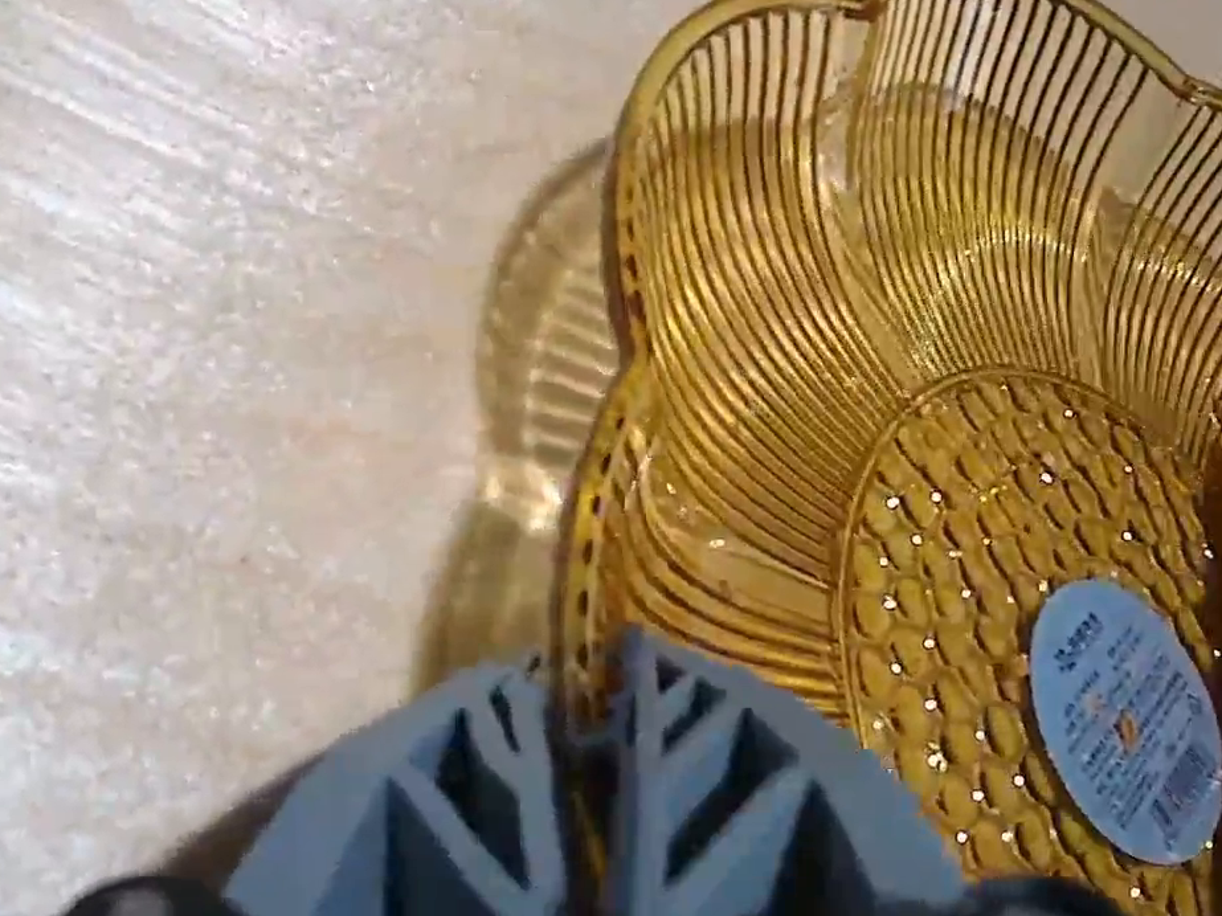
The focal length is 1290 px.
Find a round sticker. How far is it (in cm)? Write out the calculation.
Location: (1124, 710)
Endpoints: (1060, 587), (1195, 856)
Apparent span = √((1195 − 1060)² + (856 − 587)²) = 301 px
True span ≈ 3.8 cm
Distance from the camera = focal length × true span / apparent span = 1290 × 3.8 / 301 = 16.3 cm
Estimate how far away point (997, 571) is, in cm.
16.6
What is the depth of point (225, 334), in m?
0.14
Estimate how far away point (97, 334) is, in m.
0.13
